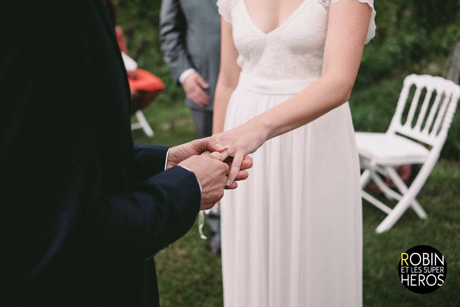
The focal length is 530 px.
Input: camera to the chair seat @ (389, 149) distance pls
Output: I'd say 9 ft.
